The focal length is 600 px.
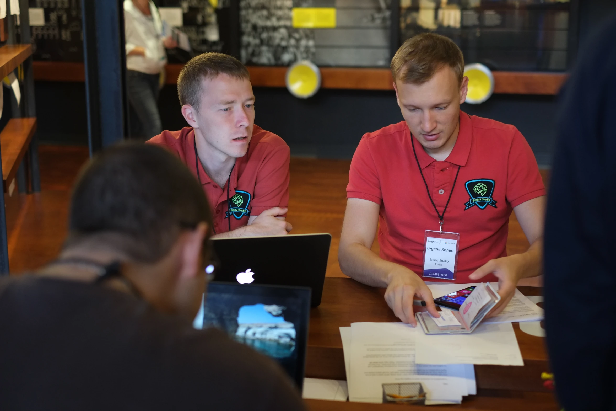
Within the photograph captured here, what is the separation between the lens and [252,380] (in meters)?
0.64

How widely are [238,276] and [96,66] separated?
1624 mm

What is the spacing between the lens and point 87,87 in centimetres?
261

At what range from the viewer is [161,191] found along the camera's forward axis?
0.68m

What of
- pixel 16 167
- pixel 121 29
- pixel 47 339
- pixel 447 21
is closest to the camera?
pixel 47 339

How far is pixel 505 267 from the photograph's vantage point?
1459mm

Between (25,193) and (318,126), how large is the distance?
315 cm

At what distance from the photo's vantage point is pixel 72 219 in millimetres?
698

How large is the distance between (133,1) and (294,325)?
4.69 meters

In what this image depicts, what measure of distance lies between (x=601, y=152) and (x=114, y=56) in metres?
2.33

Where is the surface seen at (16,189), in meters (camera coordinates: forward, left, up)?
(4.63, 2.26, 0.12)

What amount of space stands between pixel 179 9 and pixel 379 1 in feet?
7.18

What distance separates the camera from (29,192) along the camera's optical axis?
4914mm

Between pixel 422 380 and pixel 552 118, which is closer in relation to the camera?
pixel 422 380

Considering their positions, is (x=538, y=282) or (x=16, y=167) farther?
(x=16, y=167)

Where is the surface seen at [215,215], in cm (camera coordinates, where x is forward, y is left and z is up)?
(201, 31, -4)

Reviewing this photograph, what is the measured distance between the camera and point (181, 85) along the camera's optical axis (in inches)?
80.1

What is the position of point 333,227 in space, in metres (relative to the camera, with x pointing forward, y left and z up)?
(4.37, -0.19, -0.16)

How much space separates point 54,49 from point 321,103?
3.07 meters

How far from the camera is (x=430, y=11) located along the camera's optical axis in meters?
6.16

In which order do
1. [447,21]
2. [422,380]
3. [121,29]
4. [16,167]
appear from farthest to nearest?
[447,21] → [16,167] → [121,29] → [422,380]

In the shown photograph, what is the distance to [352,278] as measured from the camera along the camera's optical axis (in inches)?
67.8

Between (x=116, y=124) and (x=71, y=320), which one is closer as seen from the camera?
(x=71, y=320)
